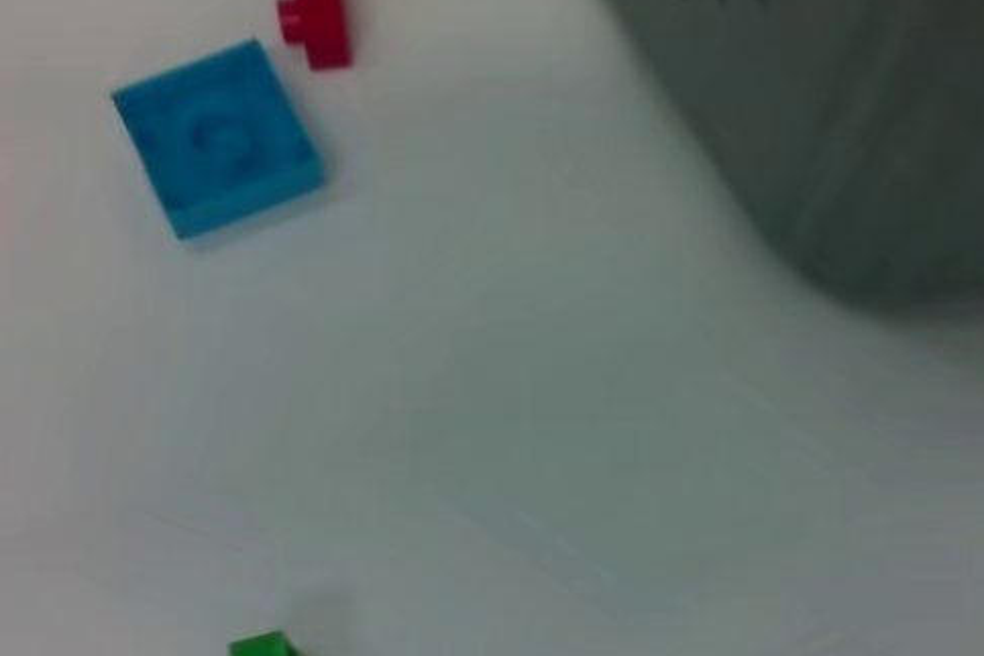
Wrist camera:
Prompt: Quick check: width of the blue block near (219, 137)?
Response: 3.2 centimetres

Prompt: The bin near (927, 117) and the blue block near (219, 137): which of them is farther from the lens?
Response: the blue block

